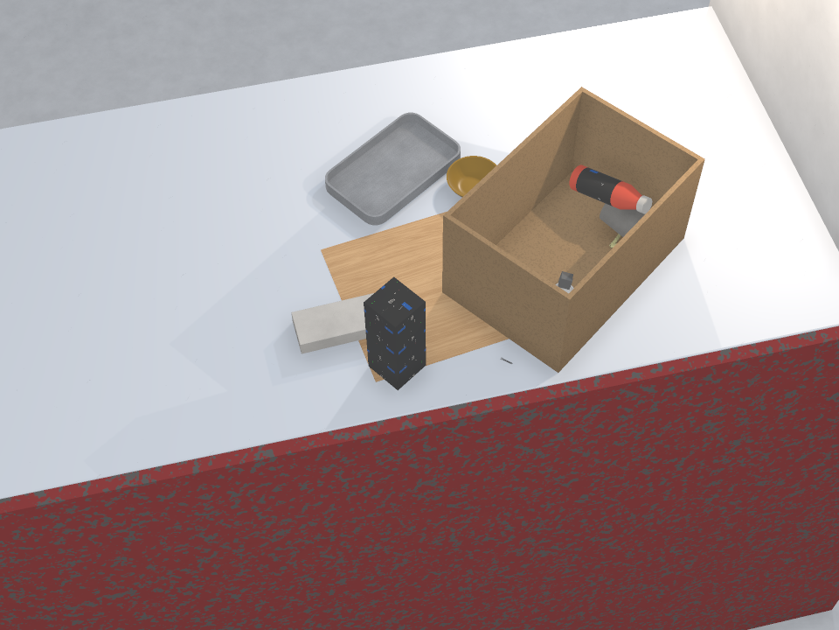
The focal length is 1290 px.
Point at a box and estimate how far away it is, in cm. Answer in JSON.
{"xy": [395, 332], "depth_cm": 203.6}
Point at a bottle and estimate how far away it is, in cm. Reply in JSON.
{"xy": [608, 190], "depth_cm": 228.3}
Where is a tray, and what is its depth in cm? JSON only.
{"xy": [392, 168], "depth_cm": 245.7}
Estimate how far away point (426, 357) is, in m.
2.22
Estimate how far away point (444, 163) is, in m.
2.46
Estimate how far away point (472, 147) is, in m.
2.49
